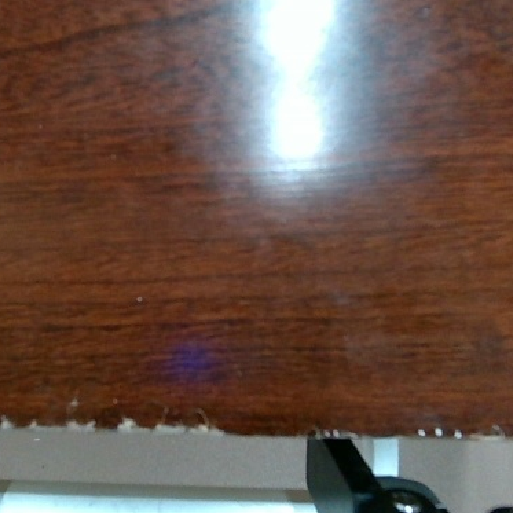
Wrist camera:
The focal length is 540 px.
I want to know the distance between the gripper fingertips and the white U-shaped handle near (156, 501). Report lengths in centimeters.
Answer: It's 4.0 centimeters.
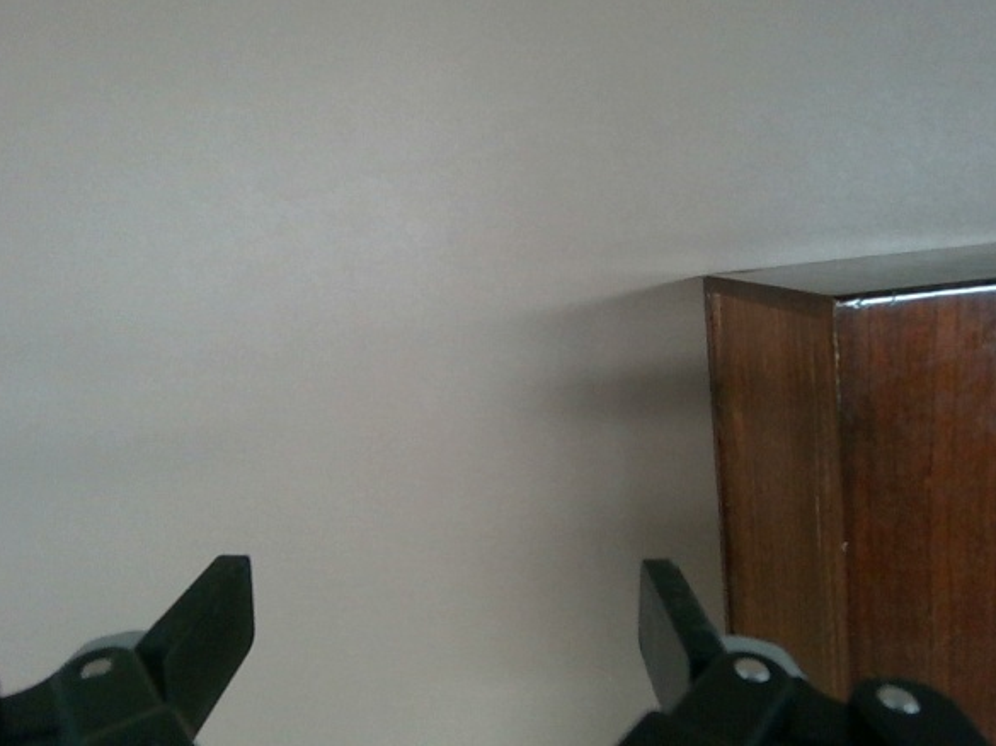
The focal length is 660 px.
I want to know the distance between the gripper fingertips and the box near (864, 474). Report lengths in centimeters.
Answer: It's 21.8 centimeters.
